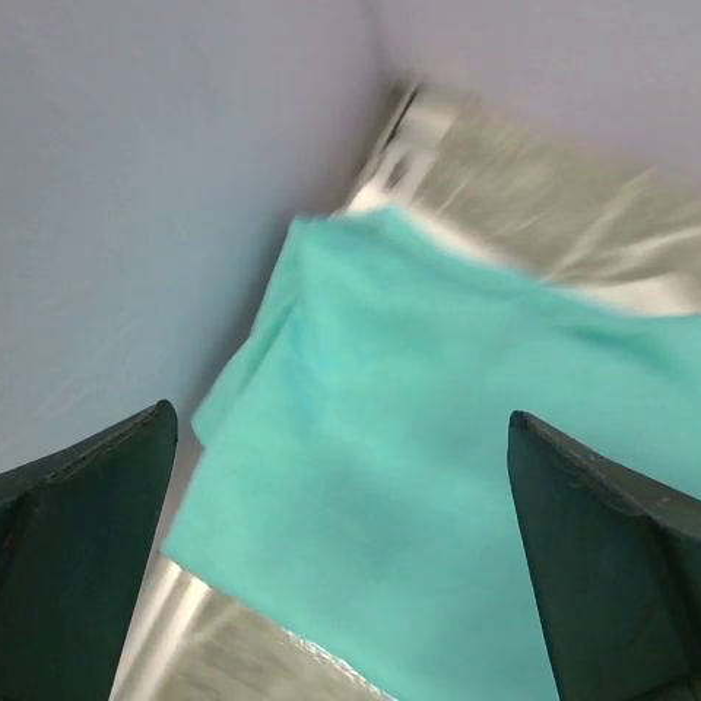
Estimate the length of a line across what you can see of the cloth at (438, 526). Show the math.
Real size: about 20.9 cm
Edge pixels: (363, 674), (561, 289)
Size in the image = sqrt((561 - 363)^2 + (674 - 289)^2) = 433 px
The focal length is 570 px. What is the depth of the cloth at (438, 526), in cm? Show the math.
Distance from the camera = focal length * real size / size in the image = 570 * 20.9 / 433 = 27.5 cm
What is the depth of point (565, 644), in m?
0.106
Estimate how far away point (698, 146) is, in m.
0.299
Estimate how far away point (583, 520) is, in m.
0.098
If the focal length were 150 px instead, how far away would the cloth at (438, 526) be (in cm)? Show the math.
Distance from the camera = focal length * real size / size in the image = 150 * 20.9 / 433 = 7.2 cm
